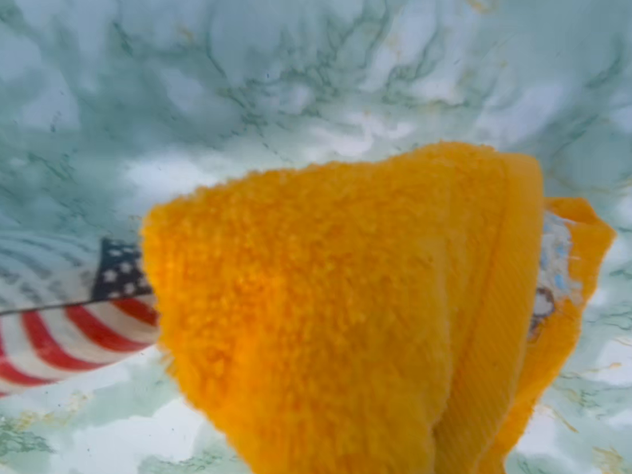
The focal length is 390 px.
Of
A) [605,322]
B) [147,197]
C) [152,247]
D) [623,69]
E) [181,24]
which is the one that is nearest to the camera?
[152,247]

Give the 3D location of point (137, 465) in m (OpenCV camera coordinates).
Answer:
(-0.114, 0.138, 0.261)

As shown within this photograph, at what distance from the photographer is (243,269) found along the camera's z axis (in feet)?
0.210

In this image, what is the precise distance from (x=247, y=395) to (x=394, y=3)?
15.6 cm

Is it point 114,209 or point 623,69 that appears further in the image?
point 114,209

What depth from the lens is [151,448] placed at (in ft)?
0.835

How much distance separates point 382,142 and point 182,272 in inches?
5.00

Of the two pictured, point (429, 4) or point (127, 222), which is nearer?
point (429, 4)

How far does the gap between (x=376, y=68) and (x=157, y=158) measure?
11.7cm

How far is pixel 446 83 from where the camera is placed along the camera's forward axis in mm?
160

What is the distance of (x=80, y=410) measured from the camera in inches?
10.30

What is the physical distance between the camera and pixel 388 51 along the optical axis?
6.42 inches

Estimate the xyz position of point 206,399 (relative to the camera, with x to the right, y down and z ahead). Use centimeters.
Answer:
(-1.7, 2.5, 6.5)

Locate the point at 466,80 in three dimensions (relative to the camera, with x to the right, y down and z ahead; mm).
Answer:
(64, -62, 157)

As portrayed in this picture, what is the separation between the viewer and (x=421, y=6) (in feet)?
0.511

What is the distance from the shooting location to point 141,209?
0.700 feet

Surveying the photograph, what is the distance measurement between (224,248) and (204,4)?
0.156 m

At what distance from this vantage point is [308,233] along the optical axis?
0.210ft

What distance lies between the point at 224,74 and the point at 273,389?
159mm

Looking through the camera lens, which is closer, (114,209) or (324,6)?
(324,6)

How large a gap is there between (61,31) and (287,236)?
0.205m

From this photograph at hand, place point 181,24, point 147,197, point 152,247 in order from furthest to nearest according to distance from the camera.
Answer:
point 147,197 → point 181,24 → point 152,247

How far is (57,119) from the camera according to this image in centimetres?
21.4
